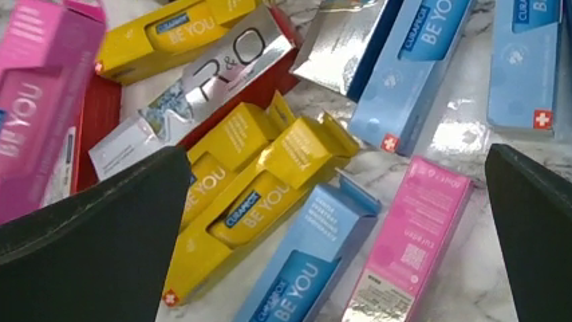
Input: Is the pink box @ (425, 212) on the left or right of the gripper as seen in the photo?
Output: right
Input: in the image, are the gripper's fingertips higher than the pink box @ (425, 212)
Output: yes
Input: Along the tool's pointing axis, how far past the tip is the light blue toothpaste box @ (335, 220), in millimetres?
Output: 68 millimetres
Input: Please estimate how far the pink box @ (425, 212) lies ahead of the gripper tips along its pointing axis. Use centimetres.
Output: 6 centimetres
